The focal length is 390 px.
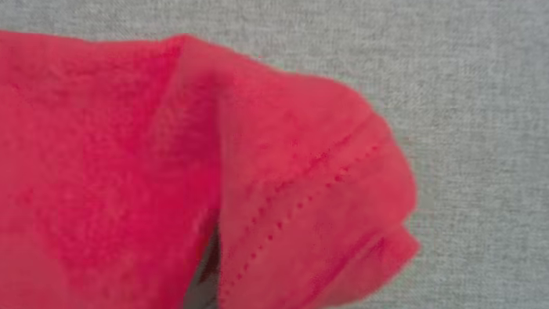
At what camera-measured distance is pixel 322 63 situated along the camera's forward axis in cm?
13.2

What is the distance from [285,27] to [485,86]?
0.225ft

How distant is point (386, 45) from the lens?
0.134 m

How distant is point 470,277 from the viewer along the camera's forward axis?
0.427ft

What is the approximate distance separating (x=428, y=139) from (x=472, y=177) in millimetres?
19

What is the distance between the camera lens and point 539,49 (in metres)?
0.138

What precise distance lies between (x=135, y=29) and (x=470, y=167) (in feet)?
0.394

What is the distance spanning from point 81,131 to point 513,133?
0.143 meters

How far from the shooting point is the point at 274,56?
131mm

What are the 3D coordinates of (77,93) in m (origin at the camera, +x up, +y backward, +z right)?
(0.020, -0.123, -0.065)

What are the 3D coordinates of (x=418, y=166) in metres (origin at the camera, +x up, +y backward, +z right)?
(-0.004, -0.131, 0.047)

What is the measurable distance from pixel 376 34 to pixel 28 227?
0.133 meters

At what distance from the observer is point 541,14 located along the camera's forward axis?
13.9cm

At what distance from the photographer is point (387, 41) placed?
135mm

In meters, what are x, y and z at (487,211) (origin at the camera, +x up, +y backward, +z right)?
(-0.019, -0.132, 0.069)

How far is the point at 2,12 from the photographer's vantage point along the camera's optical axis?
0.421ft

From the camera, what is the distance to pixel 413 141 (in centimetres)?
13.2

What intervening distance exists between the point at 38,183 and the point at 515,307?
0.540ft
